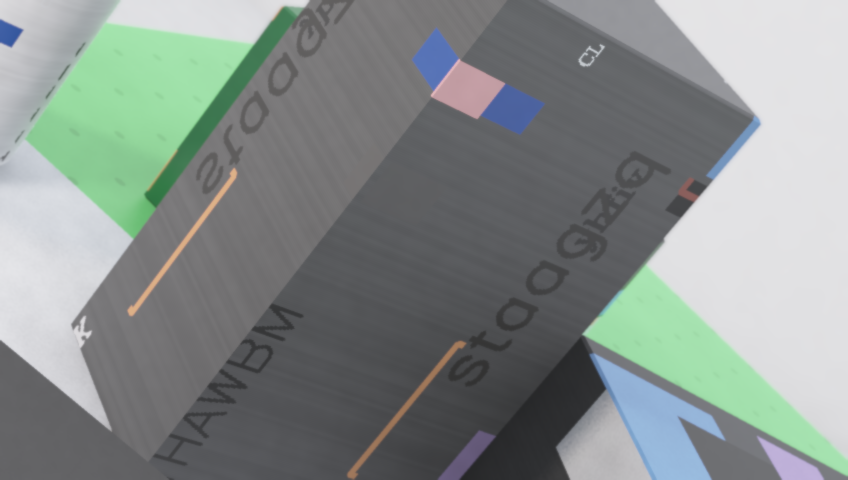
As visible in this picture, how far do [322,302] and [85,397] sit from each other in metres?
0.07

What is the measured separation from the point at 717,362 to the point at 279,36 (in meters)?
0.34

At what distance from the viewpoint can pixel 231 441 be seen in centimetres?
48.3

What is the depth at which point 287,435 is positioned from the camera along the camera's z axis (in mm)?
489

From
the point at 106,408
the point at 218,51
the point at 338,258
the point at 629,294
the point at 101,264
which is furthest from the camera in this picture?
the point at 629,294

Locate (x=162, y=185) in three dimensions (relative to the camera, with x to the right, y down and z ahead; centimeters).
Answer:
(-8.2, -1.7, 61.6)

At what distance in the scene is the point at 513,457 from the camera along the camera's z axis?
1.690 ft

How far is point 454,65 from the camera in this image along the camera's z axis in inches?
17.20

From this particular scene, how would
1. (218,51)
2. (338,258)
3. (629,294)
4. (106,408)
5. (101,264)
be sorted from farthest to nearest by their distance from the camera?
1. (629,294)
2. (218,51)
3. (101,264)
4. (106,408)
5. (338,258)

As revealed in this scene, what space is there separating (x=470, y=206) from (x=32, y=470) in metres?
0.12

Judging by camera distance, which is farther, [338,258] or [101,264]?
[101,264]

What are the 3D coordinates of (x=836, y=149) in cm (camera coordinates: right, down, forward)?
(78.9, -17.3, 375.8)

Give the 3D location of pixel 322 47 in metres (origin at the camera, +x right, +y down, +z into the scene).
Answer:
(-0.025, -0.047, 0.476)

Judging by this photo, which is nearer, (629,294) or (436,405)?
(436,405)

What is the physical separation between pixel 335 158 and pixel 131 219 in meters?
0.16

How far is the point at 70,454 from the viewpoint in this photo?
42.3 cm

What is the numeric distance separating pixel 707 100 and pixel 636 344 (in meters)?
0.35

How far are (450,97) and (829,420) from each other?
3604mm

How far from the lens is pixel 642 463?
0.47 meters

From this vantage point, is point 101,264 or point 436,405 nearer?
point 436,405

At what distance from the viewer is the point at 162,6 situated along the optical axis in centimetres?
346.3

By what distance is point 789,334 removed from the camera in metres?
3.88

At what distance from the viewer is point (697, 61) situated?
49.3 centimetres
